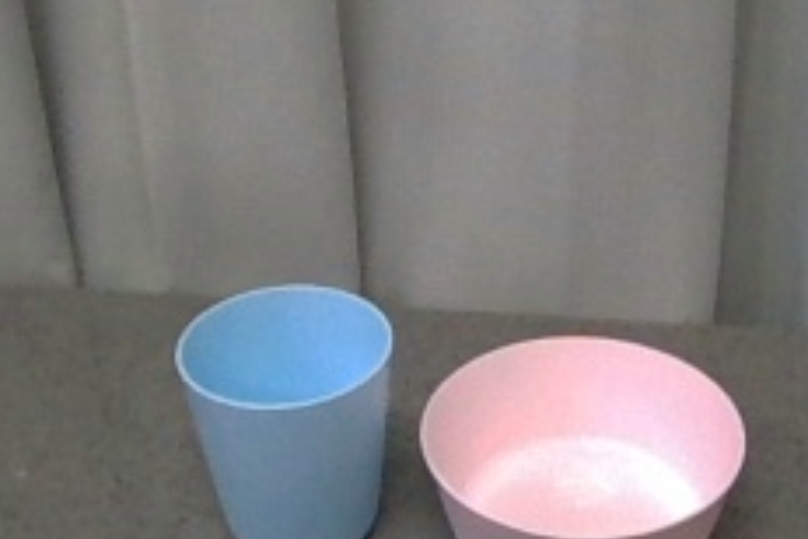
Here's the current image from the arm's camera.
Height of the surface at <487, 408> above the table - 3 centimetres
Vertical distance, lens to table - 36 centimetres
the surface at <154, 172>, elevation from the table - 7 centimetres
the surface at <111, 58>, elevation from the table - 12 centimetres
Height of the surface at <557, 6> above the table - 16 centimetres
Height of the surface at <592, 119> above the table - 10 centimetres
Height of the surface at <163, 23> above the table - 15 centimetres
